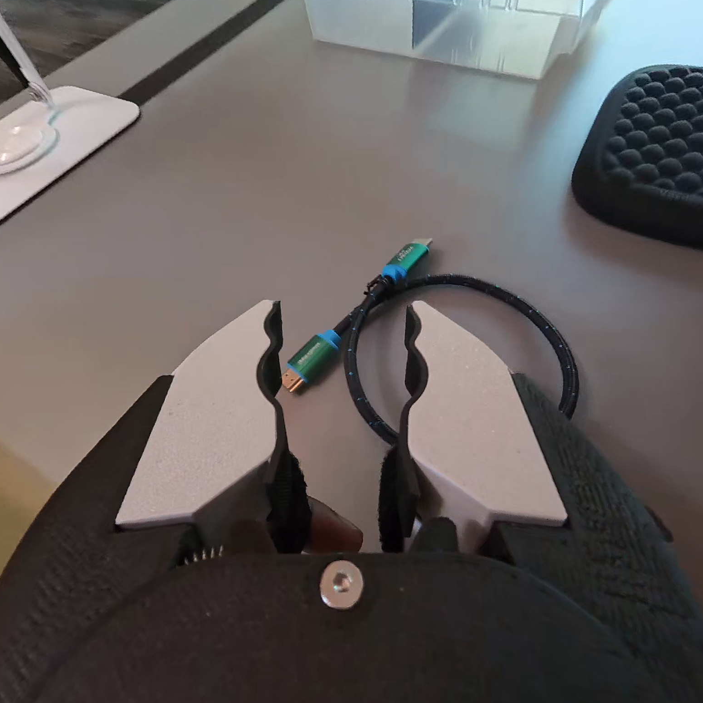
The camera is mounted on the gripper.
Input: I'm trying to tell which is farther from the camera, point [102, 424] or point [49, 199].
Output: point [49, 199]
Input: I'm trying to tell which is farther from the camera, point [340, 119] or point [578, 655].
Output: point [340, 119]
Input: I'm trying to tell which is farther from the camera, point [594, 339] or point [205, 608].
Output: point [594, 339]
